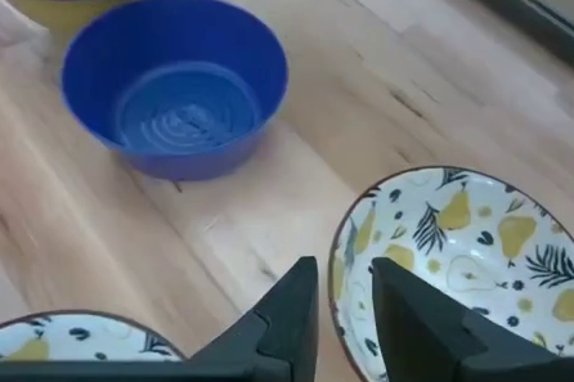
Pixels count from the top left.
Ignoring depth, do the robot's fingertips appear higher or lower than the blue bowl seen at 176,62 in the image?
Lower
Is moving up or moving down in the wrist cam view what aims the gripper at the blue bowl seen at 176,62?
up
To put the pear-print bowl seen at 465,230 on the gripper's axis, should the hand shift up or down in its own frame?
down
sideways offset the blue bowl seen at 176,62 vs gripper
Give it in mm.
left: 95
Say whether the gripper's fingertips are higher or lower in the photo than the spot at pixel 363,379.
Higher
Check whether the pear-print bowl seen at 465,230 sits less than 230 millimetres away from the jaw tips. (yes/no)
Yes
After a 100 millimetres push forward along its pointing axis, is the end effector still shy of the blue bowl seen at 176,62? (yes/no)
Yes
